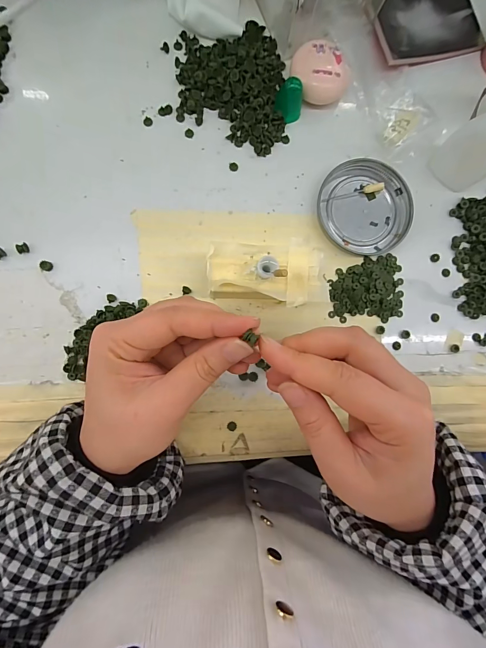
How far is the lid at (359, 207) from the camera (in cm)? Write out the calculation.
Opposite edges: (364, 158), (364, 256)
Real size ≈ 8.2 cm
Size in pixels = 256 - 158 = 98 px
Focal length ≈ 330 px
Depth = focal length · real size / size in pixels = 330 · 8.2 / 98 = 27.6 cm
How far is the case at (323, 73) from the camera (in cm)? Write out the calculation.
Opposite edges: (319, 39), (319, 106)
Real size ≈ 5.5 cm
Size in pixels = 106 - 39 = 67 px
Depth = focal length · real size / size in pixels = 330 · 5.5 / 67 = 27.1 cm
